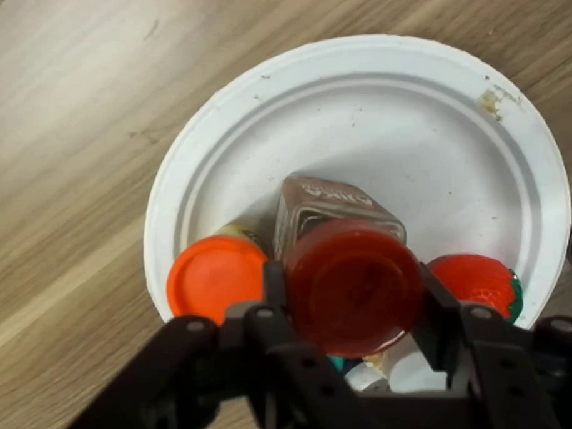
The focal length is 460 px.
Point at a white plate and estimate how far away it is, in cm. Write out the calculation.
Location: (383, 113)
Opposite edges: (157, 175), (567, 183)
Size in the image = sqrt((567 - 157)**2 + (183 - 175)**2) = 410 px
Real size ~ 19.9 cm
Depth = focal length * real size / size in the image = 460 * 19.9 / 410 = 22.3 cm
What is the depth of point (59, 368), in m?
0.30
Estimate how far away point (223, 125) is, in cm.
21.2
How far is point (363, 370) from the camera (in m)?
0.22
